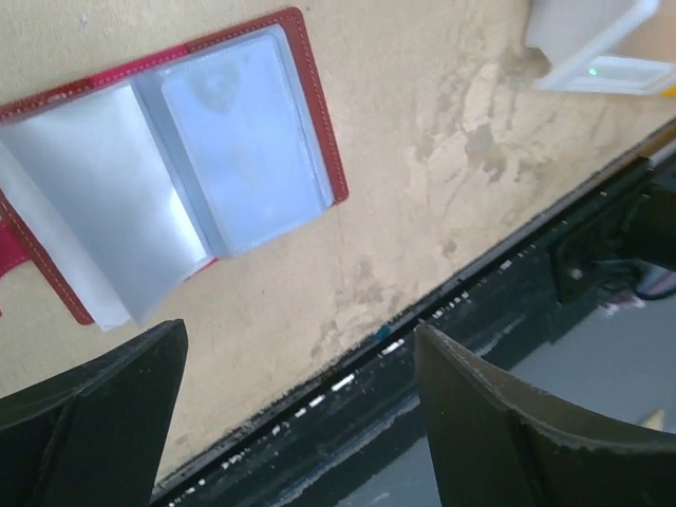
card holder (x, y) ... (x=154, y=181)
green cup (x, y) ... Not in the image
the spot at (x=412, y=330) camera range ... 34.4 centimeters
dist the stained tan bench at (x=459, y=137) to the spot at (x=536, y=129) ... 7.2 centimeters
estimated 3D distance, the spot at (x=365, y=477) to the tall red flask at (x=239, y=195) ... No tall red flask visible
